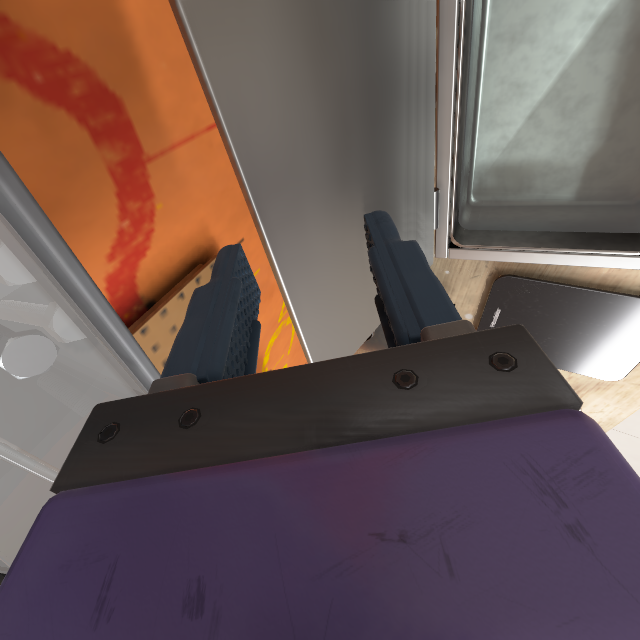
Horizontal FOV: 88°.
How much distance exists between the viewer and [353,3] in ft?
0.506

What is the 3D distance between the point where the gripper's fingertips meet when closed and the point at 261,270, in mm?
367

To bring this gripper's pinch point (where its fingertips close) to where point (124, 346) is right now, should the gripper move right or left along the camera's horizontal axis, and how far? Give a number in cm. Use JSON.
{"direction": "left", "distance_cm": 6.6}

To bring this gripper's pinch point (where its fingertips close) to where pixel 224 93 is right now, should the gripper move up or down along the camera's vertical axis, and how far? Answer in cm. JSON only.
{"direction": "up", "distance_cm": 5.6}

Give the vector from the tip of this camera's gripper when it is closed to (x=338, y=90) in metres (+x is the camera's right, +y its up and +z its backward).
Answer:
(0.015, 0.085, -0.014)

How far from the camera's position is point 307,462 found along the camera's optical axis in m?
0.053

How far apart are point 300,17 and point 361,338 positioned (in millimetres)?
194

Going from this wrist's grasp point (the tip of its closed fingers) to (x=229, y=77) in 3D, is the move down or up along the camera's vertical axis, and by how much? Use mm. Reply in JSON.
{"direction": "up", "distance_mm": 61}

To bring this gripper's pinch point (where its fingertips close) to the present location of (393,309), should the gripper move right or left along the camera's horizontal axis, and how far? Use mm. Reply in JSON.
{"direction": "right", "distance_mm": 26}

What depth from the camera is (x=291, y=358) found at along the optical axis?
72.8 cm

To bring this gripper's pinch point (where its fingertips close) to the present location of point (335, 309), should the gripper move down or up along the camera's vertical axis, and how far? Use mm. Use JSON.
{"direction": "down", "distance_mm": 22}

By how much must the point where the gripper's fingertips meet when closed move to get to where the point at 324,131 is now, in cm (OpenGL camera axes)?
(0.8, 6.6, -1.5)

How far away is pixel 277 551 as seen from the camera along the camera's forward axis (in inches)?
1.77

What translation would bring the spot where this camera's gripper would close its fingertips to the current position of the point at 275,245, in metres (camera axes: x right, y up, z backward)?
(-0.017, 0.008, -0.015)

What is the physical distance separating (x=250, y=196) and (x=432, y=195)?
0.187m

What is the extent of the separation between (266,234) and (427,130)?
6.36 inches

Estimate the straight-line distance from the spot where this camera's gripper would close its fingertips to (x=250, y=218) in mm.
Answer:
321

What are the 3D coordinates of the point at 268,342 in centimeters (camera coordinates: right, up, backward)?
(-9.4, -4.1, -59.9)

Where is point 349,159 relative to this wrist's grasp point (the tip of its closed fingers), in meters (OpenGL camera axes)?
(0.022, 0.061, -0.036)

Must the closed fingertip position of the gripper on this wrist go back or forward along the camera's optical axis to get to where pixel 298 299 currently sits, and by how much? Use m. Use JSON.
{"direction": "forward", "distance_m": 0.041}
